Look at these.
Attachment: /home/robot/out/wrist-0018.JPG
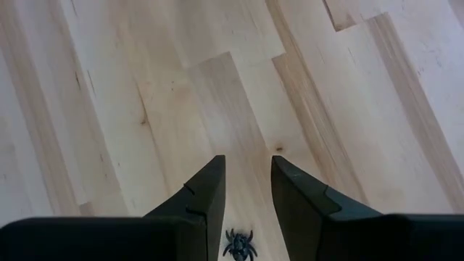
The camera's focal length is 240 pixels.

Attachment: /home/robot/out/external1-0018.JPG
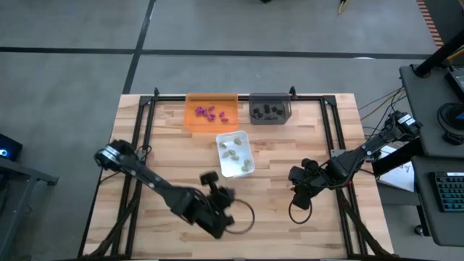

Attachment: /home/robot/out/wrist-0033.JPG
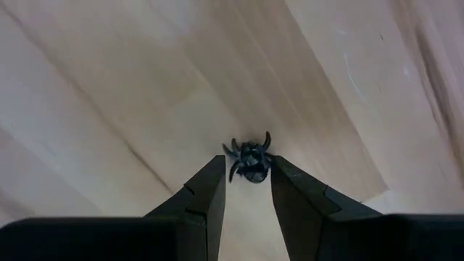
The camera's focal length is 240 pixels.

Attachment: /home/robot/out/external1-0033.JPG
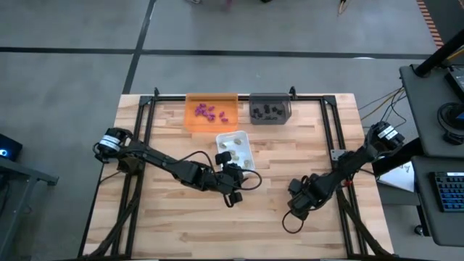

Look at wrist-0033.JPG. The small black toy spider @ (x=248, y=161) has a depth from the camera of 114 mm.
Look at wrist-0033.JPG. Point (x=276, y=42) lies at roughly 96 mm from the camera.
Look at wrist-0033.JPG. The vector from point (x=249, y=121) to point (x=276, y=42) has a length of 35 mm.
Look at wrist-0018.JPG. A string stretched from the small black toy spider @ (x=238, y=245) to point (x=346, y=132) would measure 125 mm.
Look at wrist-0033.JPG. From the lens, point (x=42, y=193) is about 124 mm away.
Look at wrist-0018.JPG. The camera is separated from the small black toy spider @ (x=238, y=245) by 192 mm.
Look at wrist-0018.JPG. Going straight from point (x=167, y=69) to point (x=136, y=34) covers 45 mm.
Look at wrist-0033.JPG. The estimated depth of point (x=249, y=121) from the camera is 109 mm.
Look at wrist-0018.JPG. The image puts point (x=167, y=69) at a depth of 208 mm.
